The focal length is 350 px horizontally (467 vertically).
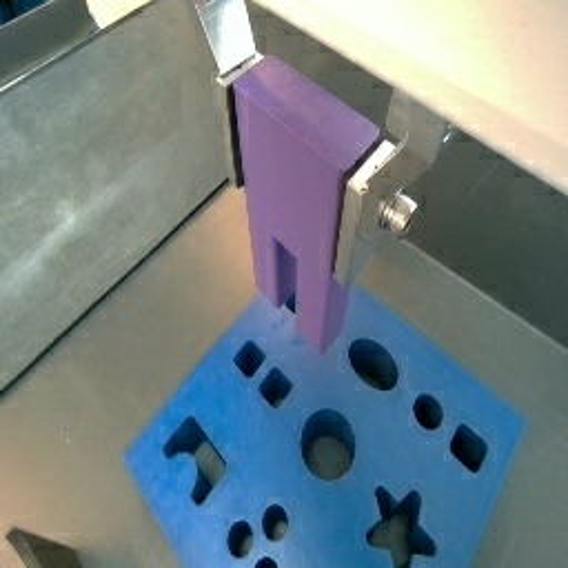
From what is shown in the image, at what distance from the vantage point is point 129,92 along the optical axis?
0.46 meters

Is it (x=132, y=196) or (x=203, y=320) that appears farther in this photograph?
(x=132, y=196)

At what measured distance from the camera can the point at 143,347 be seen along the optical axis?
393 mm

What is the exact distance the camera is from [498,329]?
0.36 meters

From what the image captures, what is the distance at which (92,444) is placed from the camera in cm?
34.5

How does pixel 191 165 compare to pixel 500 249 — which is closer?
pixel 500 249

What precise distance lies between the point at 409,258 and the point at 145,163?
1.163ft

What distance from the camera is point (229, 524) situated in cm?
25.3

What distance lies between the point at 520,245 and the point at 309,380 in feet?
0.77

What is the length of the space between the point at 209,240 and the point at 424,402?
29.9 cm

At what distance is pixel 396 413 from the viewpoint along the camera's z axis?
0.915 feet

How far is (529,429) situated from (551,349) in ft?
0.24

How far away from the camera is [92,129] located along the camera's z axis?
44.1cm

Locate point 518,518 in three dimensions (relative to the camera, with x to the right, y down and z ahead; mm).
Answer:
(195, 143, 279)

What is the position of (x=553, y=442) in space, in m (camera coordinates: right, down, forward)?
(0.243, 0.105, 0.302)

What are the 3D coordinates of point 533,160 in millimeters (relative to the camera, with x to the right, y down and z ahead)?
(48, -17, 65)

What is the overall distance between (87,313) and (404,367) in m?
0.37

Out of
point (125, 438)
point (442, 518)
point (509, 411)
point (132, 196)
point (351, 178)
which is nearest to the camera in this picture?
point (351, 178)

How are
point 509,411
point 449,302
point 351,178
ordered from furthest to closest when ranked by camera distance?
point 449,302 > point 509,411 > point 351,178

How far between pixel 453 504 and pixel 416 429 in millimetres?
45

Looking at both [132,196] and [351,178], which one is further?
[132,196]

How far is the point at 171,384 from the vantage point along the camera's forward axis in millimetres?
367

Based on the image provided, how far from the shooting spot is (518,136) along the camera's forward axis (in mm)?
65
